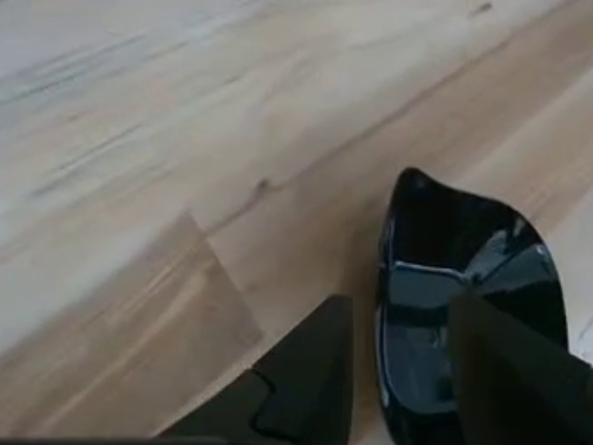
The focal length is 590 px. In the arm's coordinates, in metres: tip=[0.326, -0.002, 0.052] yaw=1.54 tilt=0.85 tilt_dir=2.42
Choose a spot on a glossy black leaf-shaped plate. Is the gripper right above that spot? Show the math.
Glossy black leaf-shaped plate: at (462, 244)
Where the gripper would land: (255, 343)
Gap right in the picture ≈ 0.057 m
Gap up in the picture ≈ 0.031 m
Picture right, in the arm's axes = (cos(yaw), sin(yaw)) = (cos(1.54), sin(1.54)) = (0.031, 1.000)
Picture up, in the arm's axes = (-sin(yaw), cos(yaw)) = (-1.000, 0.031)
Move = gap right × picture right + gap up × picture up = 0.057 × (0.031, 1.000) + 0.031 × (-1.000, 0.031) = (-0.029, 0.058) m
Goal = tip + move = (0.326, -0.002) + (-0.029, 0.058) = (0.297, 0.056) m
Length of the move = √((-0.029)² + 0.058²) = 0.065 m
Lined up (within 0.02 m)? 0.065 ≥ 0.02, so no
